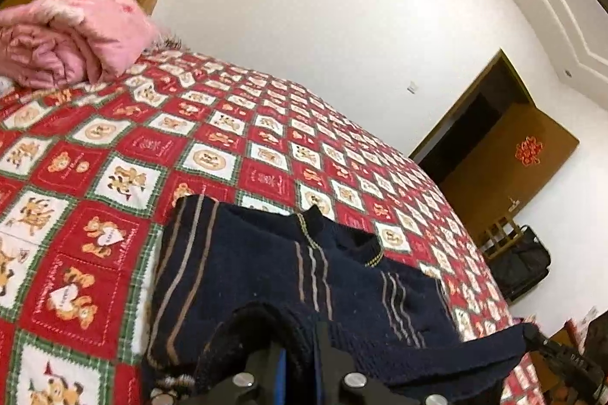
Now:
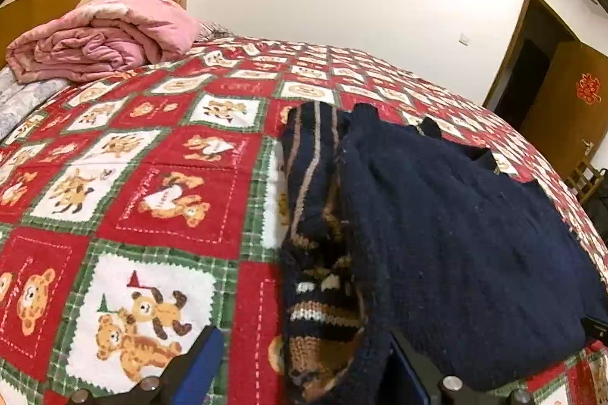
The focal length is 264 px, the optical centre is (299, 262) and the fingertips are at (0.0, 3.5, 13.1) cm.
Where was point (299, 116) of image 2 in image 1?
[181, 213]
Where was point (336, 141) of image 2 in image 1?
[207, 245]
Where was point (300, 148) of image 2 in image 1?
[171, 257]
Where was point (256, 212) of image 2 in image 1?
[130, 319]
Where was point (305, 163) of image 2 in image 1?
[170, 278]
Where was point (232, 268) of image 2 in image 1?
[111, 367]
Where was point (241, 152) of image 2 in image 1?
[128, 246]
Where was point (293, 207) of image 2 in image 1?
[152, 326]
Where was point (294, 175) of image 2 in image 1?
[159, 290]
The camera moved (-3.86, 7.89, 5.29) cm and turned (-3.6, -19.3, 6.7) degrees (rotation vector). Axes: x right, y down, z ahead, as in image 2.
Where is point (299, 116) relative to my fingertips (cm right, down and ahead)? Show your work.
Match in image 1: (181, 213)
Lens distortion: too large to triangulate
Depth ~ 22.5 cm
Right of the camera ~ 0.0 cm
Down from the camera ~ -13.9 cm
From the fingertips = (right, down, depth) - fingertips = (0.0, -13.9, 22.5) - (0.0, 3.5, 13.1) = (0.0, -17.4, 9.4) cm
Between the fingers? no
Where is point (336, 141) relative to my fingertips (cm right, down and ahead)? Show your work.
Match in image 1: (207, 245)
Lens distortion: too large to triangulate
Depth ~ 21.2 cm
Right of the camera ~ 3.2 cm
Down from the camera ~ -10.5 cm
From the fingertips = (right, down, depth) - fingertips = (3.2, -10.5, 21.2) - (0.0, 3.5, 13.1) = (3.2, -14.0, 8.1) cm
Between the fingers? no
